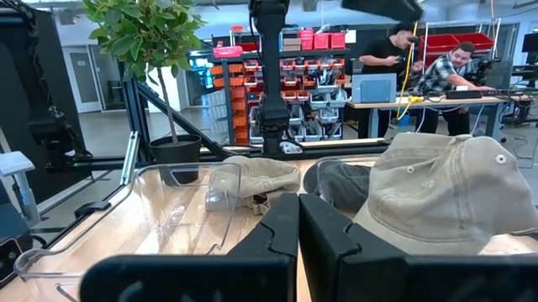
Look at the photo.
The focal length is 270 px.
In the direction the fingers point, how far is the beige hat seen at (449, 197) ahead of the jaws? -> 0.141 meters
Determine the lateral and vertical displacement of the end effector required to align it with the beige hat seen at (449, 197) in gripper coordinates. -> Right 0.166 meters, down 0.081 meters
